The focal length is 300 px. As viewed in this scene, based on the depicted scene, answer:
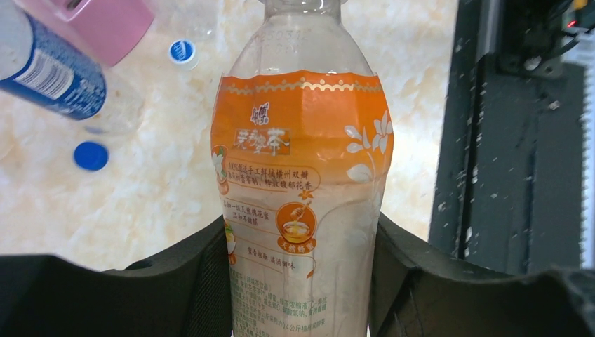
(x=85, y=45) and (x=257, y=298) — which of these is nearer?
(x=257, y=298)

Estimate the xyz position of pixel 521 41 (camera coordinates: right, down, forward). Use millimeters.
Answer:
(250, -145, 341)

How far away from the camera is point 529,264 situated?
30.6cm

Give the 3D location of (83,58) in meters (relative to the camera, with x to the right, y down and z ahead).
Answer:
(-0.176, -0.088, 0.241)

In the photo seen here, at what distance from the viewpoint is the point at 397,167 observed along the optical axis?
32.6 centimetres

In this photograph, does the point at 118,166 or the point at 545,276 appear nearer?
the point at 545,276

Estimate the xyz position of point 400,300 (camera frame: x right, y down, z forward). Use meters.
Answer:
(0.028, 0.038, 0.087)

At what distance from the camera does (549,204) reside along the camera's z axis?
0.32 meters

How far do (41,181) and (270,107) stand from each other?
35.3cm

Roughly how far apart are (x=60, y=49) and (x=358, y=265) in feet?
0.82

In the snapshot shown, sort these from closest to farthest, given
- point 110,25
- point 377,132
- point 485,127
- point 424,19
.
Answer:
point 377,132, point 110,25, point 485,127, point 424,19

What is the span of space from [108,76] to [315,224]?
0.901 feet

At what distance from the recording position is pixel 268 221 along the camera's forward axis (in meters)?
0.09

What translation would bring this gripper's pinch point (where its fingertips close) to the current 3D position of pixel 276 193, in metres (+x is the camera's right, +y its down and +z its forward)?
(-0.007, -0.012, -0.065)

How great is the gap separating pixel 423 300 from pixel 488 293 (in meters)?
0.03

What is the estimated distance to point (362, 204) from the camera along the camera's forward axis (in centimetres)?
9.2

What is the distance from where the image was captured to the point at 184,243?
0.305 ft

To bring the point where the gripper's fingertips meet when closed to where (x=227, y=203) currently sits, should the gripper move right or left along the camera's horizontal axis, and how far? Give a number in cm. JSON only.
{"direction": "left", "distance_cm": 2.4}

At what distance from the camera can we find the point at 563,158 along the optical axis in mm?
325

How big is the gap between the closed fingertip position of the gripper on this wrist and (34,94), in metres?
0.21

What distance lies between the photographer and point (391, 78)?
0.34m

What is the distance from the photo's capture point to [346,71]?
86mm

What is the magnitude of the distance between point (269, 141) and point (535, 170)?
0.35 m

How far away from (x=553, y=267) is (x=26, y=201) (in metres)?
0.55

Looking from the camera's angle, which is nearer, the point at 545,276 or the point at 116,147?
the point at 545,276

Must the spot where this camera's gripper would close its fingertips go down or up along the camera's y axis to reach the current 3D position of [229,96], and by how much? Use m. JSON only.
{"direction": "up", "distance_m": 0.041}

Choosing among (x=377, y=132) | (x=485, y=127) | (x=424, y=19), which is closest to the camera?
(x=377, y=132)
